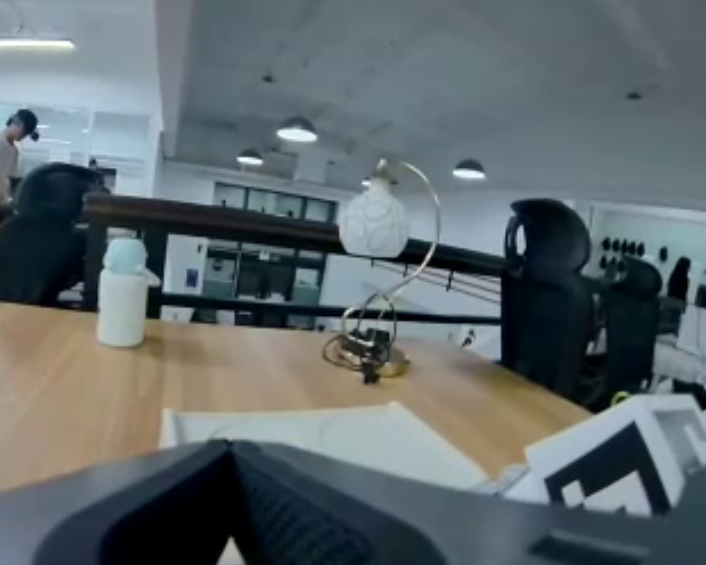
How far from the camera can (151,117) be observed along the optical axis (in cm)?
407.4

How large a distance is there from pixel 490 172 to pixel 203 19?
5772 mm

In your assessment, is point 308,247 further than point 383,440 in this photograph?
Yes

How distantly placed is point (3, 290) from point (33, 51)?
5.143m

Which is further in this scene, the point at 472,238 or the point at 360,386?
the point at 472,238

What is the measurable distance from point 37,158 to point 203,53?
2833 mm

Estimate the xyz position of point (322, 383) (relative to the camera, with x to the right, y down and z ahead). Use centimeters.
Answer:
(-4.6, 16.8, 56.2)

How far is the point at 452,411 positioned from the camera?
1.871 feet

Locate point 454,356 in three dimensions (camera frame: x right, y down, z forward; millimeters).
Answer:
(258, 183, 891)

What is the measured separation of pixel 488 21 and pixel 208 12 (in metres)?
2.956

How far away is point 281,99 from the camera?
4.985 metres

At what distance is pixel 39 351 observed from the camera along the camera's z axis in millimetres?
366

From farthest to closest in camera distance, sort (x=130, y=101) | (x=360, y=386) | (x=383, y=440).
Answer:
(x=130, y=101) → (x=360, y=386) → (x=383, y=440)

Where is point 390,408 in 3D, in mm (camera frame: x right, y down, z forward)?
(44, 135, 372)

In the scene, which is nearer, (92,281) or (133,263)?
(133,263)

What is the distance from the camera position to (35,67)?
293.1 centimetres

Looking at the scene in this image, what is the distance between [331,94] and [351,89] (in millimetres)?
337

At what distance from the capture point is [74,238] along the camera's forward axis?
676 mm

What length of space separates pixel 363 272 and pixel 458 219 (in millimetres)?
2071

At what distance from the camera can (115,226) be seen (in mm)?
644

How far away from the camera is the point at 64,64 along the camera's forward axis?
311.9cm

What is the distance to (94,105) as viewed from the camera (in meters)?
3.557

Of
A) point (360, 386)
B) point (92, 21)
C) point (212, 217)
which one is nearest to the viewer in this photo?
point (360, 386)
